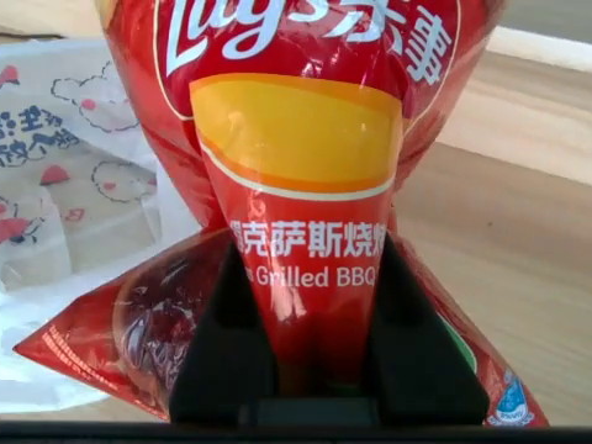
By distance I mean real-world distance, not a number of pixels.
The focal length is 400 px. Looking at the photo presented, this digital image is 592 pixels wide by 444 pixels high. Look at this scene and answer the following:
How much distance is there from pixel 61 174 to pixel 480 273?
1.334 ft

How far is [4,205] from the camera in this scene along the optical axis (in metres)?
0.34

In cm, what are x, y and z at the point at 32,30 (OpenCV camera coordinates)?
(-39.8, -29.0, 58.1)

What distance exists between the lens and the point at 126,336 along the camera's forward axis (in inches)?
3.34

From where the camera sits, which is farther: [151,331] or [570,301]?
[570,301]

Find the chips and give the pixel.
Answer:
[173, 117]

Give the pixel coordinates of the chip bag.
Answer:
[308, 160]

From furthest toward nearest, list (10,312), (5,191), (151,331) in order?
1. (5,191)
2. (10,312)
3. (151,331)

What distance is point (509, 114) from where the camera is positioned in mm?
422

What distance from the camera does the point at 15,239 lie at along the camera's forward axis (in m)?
0.33

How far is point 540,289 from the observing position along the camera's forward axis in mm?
367

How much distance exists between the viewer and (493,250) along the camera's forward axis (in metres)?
0.39

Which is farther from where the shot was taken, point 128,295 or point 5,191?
point 5,191

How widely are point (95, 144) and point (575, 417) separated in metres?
0.46

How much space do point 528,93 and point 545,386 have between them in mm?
272

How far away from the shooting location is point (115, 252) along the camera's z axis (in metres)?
0.34

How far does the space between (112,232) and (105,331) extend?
0.29m

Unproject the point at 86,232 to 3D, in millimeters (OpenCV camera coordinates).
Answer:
(-185, 9, 347)

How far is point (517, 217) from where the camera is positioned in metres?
0.42
